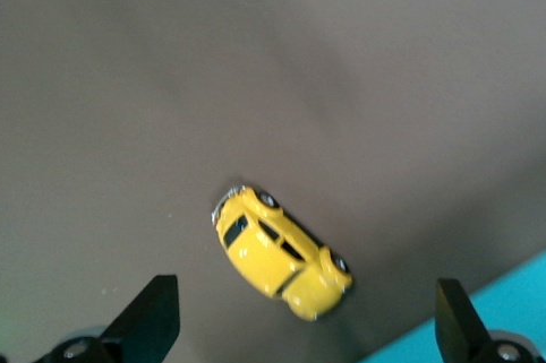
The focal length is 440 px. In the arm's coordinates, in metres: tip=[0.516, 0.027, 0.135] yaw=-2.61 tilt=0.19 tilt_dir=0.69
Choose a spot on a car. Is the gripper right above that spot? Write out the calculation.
Car: at (280, 253)
Where the gripper would land: (360, 183)
Gap right in the image ≈ -0.050 m
Gap up in the image ≈ -0.041 m
Image right, in the arm's axes = (cos(yaw), sin(yaw)) = (cos(-2.61), sin(-2.61)) = (-0.862, -0.507)
Image up, in the arm's axes = (-sin(yaw), cos(yaw)) = (0.507, -0.862)
Move = gap right × image right + gap up × image up = -0.050 × (-0.862, -0.507) + (-0.041) × (0.507, -0.862) = (0.022, 0.061) m
Goal = tip + move = (0.516, 0.027) + (0.022, 0.061) = (0.538, 0.088) m
Distance to move = √(0.022² + 0.061²) = 0.065 m
Lined up (within 0.02 m)? 0.065 ≥ 0.02, so no
